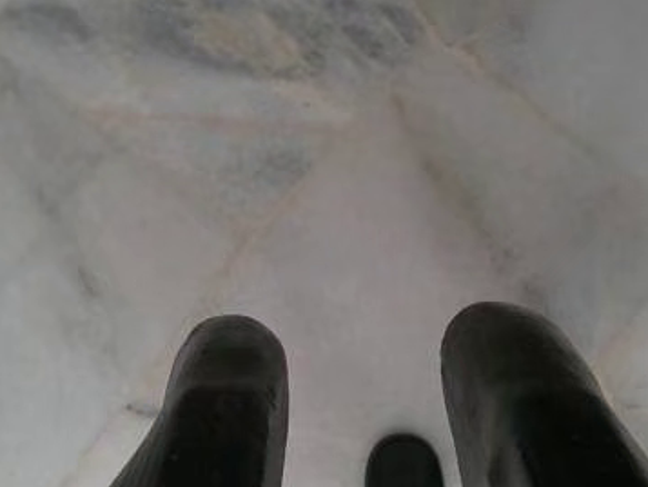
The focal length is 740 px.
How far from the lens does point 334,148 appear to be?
671 millimetres

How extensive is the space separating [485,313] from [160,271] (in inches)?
23.24

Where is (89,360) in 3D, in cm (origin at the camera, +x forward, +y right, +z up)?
(66.0, -21.2, -10.6)

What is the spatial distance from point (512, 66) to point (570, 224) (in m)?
0.149

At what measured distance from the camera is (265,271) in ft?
2.167

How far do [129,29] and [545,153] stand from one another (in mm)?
389

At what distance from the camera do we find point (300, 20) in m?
0.685

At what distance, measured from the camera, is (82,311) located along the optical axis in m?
0.665

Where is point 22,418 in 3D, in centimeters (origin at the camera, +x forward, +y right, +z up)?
(65.7, -27.4, -15.9)

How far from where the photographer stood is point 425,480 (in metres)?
0.608

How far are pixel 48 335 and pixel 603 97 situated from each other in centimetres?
53.9

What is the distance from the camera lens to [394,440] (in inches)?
25.07

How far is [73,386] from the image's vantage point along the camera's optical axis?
0.658 metres

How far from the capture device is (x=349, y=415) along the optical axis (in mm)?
643

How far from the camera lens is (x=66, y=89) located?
0.689 metres

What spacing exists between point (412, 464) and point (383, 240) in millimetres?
195

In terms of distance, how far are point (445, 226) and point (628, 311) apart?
0.578 ft

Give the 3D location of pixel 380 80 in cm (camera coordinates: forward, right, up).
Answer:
(67.7, 4.9, 14.3)
